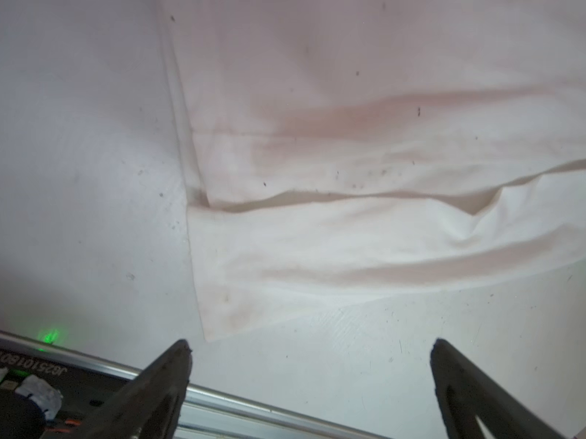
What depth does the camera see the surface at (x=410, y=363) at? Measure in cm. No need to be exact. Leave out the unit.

27

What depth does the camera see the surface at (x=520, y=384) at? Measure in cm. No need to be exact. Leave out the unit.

34

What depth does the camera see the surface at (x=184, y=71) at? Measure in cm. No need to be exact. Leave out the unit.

14

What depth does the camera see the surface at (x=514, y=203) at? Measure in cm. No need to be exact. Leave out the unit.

21

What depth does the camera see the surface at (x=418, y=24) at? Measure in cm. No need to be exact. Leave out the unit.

15

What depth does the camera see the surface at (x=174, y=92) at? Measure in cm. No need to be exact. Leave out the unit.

14

